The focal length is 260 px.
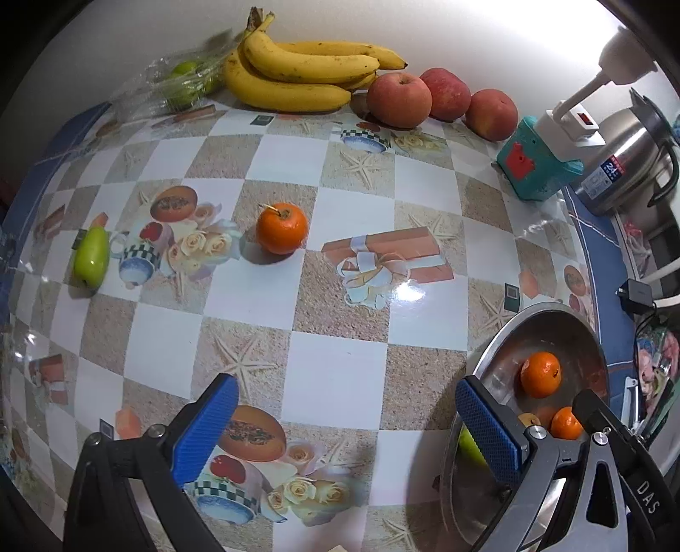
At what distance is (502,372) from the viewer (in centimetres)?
18.5

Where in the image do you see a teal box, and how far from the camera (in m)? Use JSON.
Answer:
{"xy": [536, 162], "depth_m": 0.201}

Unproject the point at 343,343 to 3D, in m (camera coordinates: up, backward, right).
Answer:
(-0.031, -0.177, -0.001)

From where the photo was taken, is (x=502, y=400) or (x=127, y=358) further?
(x=502, y=400)

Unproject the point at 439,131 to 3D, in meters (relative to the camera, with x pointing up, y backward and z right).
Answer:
(0.209, -0.262, 0.119)

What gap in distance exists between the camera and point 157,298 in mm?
167

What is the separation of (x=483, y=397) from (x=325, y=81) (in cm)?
31.1

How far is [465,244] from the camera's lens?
211 mm

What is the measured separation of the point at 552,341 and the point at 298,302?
24.0 cm

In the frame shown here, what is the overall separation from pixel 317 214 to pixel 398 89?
167mm

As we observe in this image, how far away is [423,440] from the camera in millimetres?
163

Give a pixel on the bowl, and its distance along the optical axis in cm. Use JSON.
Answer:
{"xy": [502, 340], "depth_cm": 15.7}

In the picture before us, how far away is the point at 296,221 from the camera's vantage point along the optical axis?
16.7 centimetres

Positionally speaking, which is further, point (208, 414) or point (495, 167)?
point (495, 167)

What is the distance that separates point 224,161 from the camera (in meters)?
0.21

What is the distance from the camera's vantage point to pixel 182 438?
0.200 ft

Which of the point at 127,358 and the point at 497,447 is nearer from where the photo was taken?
the point at 497,447

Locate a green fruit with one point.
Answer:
(92, 257)

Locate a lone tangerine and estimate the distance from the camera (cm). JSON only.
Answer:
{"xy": [281, 228], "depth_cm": 16.3}

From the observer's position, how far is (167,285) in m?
0.17

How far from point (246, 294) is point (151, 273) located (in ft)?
0.30
